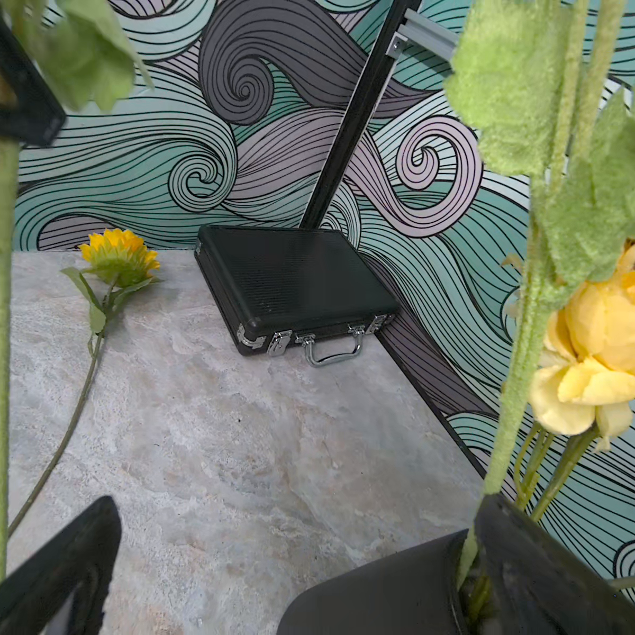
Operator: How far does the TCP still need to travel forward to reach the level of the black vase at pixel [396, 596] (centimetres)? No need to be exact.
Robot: Approximately 5 centimetres.
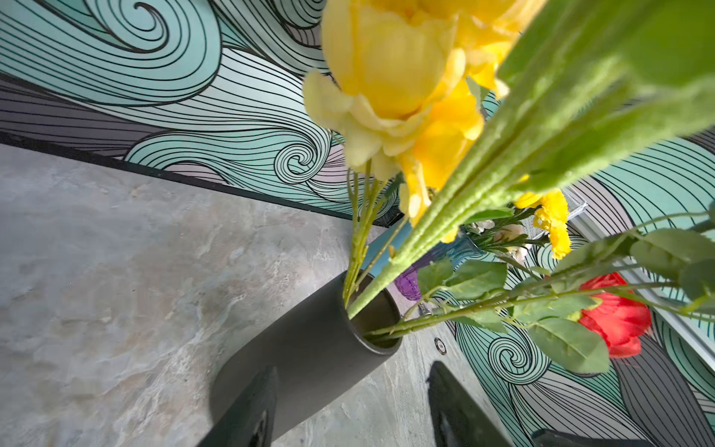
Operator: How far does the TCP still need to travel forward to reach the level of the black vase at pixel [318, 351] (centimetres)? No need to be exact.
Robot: Approximately 7 centimetres.
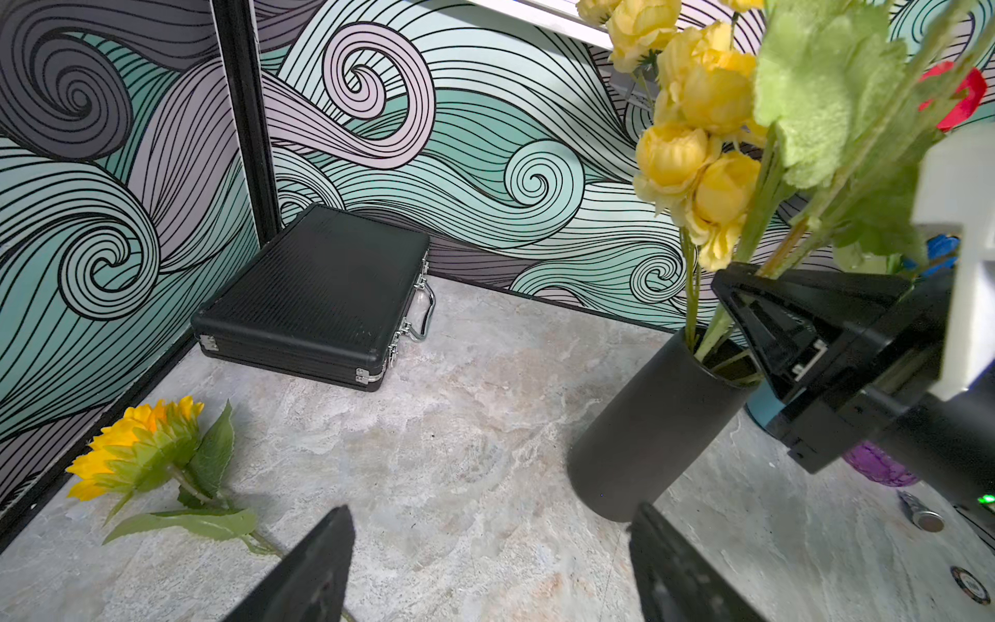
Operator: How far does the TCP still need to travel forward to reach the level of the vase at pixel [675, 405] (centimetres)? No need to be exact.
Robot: Approximately 17 centimetres.
